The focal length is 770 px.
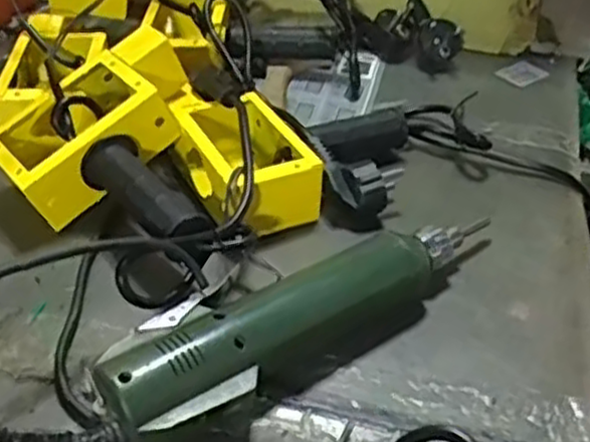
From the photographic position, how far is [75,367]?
1.265 feet

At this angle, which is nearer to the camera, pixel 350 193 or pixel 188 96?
pixel 350 193

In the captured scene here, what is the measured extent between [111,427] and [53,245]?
0.552 feet

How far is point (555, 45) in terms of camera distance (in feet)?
2.147

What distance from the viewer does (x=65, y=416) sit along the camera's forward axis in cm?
36.1

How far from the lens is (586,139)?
4.833ft

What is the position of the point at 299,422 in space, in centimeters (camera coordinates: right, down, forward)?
(0.2, 9.5, 36.3)

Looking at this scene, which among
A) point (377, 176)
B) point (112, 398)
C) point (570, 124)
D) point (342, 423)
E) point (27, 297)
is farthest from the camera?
point (570, 124)

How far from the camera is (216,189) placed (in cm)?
45.8

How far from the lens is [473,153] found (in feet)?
1.757

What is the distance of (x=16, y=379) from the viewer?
14.96 inches

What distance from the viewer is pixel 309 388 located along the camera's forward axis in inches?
14.98

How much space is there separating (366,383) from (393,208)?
0.488ft

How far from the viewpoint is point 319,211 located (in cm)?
48.4

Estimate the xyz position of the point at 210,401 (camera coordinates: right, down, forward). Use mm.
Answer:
(-37, 78, 335)

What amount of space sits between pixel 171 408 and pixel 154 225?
0.369ft

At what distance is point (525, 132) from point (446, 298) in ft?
0.637

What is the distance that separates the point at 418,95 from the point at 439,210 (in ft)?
0.434

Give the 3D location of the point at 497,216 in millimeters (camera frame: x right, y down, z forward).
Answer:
(132, -3, 498)

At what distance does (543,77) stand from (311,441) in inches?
16.47

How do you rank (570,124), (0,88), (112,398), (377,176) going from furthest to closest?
(570,124) → (0,88) → (377,176) → (112,398)

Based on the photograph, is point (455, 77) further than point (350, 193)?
Yes

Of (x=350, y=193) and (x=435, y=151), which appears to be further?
(x=435, y=151)
